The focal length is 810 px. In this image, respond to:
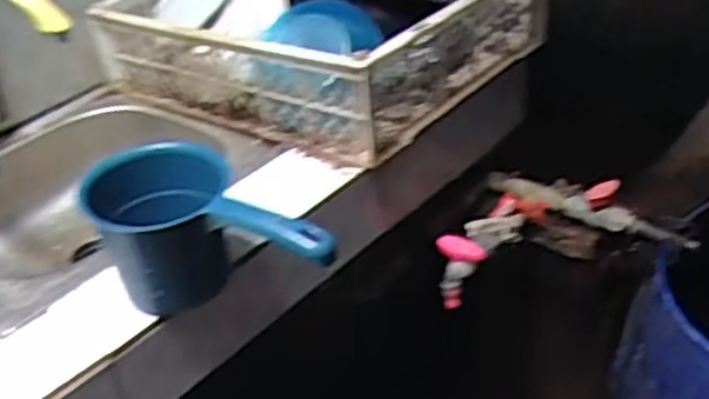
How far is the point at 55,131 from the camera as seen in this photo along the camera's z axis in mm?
1094

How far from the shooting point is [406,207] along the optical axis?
3.441 feet

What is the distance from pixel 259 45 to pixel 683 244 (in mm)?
559

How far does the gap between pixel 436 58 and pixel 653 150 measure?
2.136 ft

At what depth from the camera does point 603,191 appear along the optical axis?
3.531 feet

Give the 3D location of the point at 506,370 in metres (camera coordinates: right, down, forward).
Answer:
(0.248, 0.284, 1.358)

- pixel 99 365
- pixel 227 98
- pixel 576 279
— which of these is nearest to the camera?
pixel 99 365

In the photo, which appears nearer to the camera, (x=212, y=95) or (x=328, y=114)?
(x=328, y=114)

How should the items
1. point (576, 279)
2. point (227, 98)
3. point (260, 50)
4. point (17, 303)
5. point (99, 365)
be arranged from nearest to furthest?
point (99, 365)
point (17, 303)
point (260, 50)
point (227, 98)
point (576, 279)

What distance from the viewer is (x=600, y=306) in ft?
4.185

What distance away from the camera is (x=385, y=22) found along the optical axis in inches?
40.77

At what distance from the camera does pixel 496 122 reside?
1116 millimetres

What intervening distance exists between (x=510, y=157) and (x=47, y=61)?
66.7 cm

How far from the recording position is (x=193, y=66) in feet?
3.402

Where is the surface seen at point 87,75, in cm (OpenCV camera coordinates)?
(-38.5, -17.8, 114.0)

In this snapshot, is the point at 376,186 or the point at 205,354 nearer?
the point at 205,354

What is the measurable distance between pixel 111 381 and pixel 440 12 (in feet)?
1.765

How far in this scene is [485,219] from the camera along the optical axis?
3.500ft

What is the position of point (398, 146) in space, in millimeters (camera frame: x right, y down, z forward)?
(49, -61, 959)

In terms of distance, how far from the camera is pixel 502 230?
3.493 ft

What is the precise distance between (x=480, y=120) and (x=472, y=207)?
141 mm

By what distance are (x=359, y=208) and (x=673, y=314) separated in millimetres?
366

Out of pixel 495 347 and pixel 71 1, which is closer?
pixel 71 1
